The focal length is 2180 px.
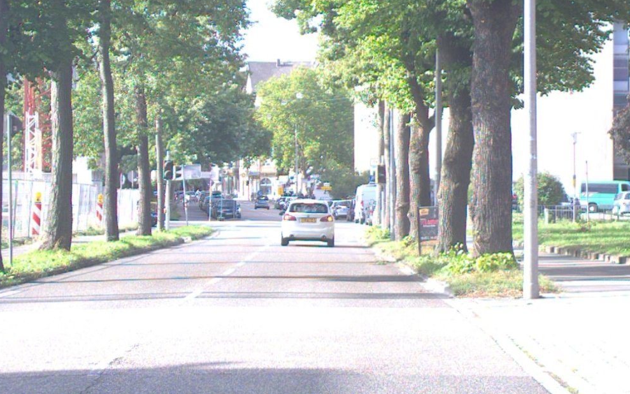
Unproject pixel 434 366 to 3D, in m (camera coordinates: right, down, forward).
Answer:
(0.92, 1.29, 16.80)

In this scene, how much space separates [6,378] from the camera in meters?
16.3

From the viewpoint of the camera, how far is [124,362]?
17326 mm

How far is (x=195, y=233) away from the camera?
7841cm

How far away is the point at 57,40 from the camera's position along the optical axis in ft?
123

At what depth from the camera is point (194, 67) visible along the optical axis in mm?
73326

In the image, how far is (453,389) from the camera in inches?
597

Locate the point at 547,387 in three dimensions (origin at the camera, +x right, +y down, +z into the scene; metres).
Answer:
(1.62, 1.32, 15.22)

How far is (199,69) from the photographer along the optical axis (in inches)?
2905

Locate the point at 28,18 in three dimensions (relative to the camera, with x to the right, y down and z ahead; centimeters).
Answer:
(-489, -304, 3734)

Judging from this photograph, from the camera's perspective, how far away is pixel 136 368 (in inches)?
652

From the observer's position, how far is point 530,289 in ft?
92.8
